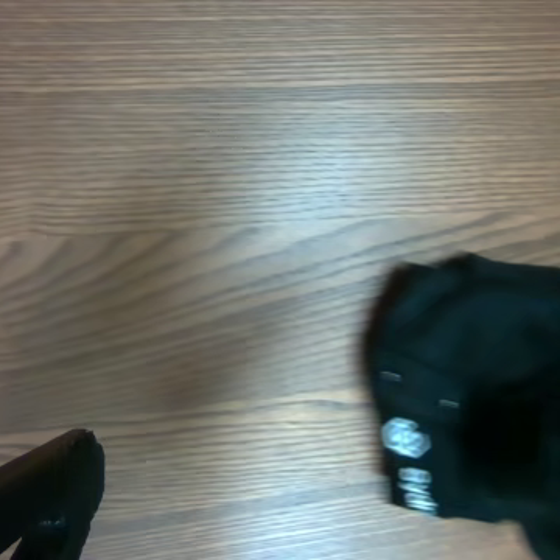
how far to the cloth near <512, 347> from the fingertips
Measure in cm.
roughly 30.1 cm

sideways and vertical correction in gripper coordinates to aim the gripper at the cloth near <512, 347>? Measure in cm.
right: 12.1 cm; down: 13.4 cm

